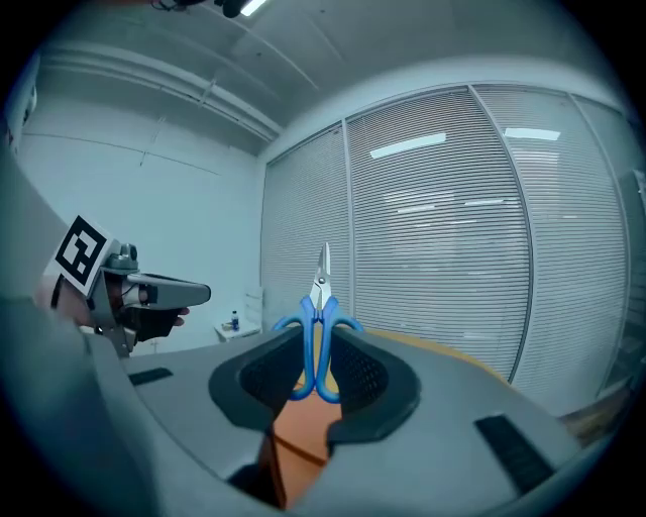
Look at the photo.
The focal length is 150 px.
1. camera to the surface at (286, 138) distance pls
1549 millimeters
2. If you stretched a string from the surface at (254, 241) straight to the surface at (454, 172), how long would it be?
1938 millimeters
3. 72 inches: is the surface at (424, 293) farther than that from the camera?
No
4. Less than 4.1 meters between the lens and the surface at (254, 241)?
Yes
